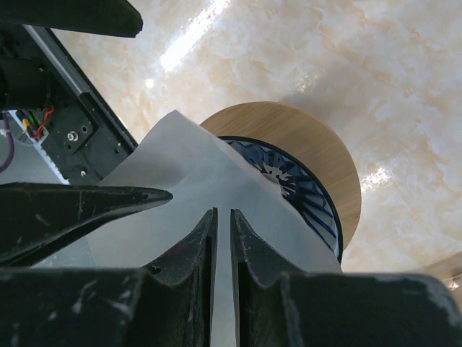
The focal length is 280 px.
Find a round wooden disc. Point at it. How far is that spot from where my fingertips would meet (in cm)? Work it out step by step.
Where the fingertips would meet: pixel (223, 214), depth ≈ 14.9 cm
Round wooden disc: pixel (289, 128), depth ≈ 16.1 cm
Ahead = object depth - fingertip depth = 16.1 - 14.9 = 1.2 cm
Right of the fingertips ≈ 3.7 cm
Down from the fingertips ≈ -4.7 cm
Distance = sqrt(ahead^2 + right^2 + down^2) = sqrt(1.2^2 + 3.7^2 + (-4.7)^2) = 6.1 cm
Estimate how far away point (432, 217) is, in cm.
28.1
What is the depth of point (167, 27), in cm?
31.0
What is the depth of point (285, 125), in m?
0.161
